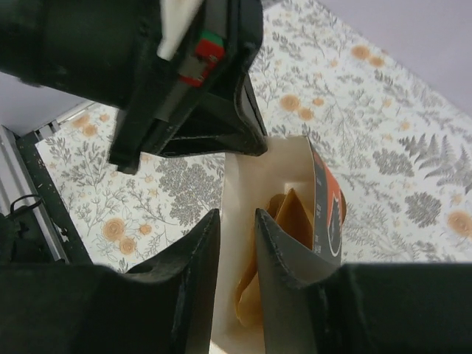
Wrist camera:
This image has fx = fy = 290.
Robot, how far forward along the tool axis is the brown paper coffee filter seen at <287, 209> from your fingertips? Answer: 5.6 cm
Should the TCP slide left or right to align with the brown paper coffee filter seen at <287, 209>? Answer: right
